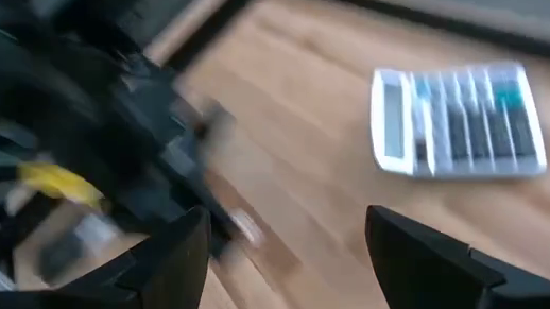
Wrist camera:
measured depth of the point at (213, 62) = 25.3 inches
depth to the point at (184, 297) = 3.1 inches
the point at (491, 274) distance to camera = 2.6 inches
lens-to-point at (492, 48) distance = 15.6 inches
the point at (307, 158)–the point at (492, 48) distance = 9.5 inches
